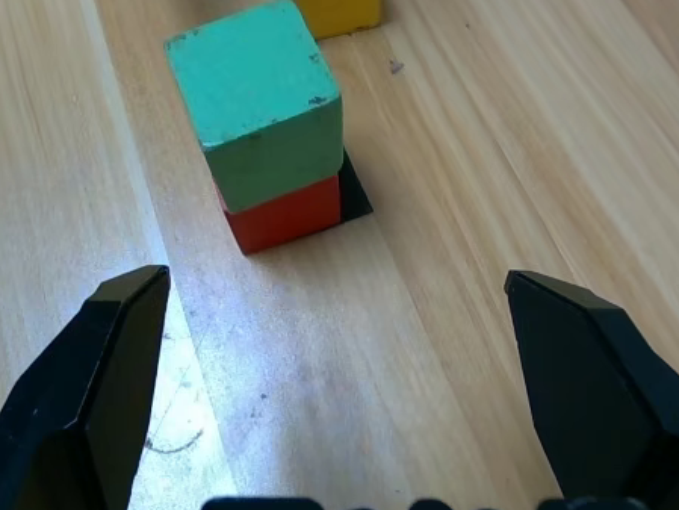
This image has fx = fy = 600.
**Question:** Which of these is closer to the viewer: the surface at (67, 394) or the matte green cube at pixel (259, 102)?
**Answer:** the surface at (67, 394)

**Question:** Which has more distance from the camera: the surface at (151, 304) or the red cube at pixel (285, 215)?
**Answer:** the red cube at pixel (285, 215)

**Question:** whether the surface at (468, 450) is farther from the viewer than the surface at (502, 47)
**Answer:** no

**Question:** Depth estimate for the surface at (5, 232), please.
**Answer:** ~23.4 cm

**Question:** What's the camera depth reading for the surface at (188, 279)?
**Answer:** ~22.4 cm

**Question:** Camera distance of the surface at (667, 268)?
**Answer:** ~21.7 cm

